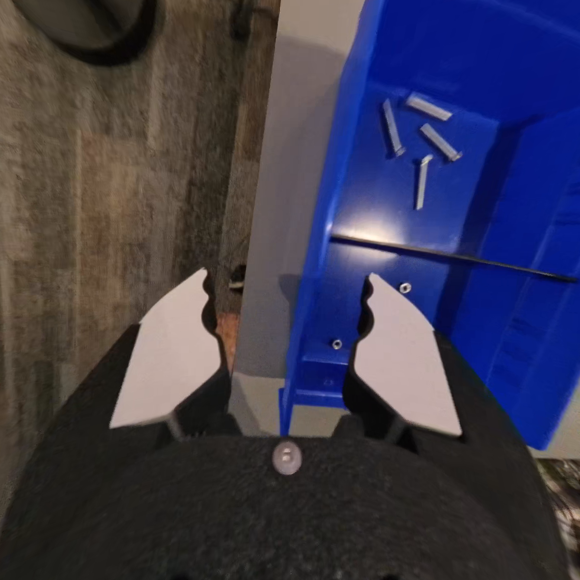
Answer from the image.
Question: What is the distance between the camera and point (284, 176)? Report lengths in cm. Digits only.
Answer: 21.5

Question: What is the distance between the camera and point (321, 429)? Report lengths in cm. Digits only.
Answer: 28.7

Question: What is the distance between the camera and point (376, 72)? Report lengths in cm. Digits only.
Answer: 19.5

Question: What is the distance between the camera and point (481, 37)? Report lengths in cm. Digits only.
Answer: 15.1

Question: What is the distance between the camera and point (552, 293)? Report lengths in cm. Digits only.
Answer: 19.8

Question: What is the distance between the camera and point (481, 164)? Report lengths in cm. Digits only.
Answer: 23.1

